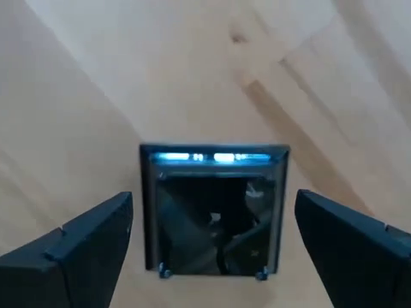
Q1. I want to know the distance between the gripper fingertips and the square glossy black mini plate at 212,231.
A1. 15 mm in a straight line.

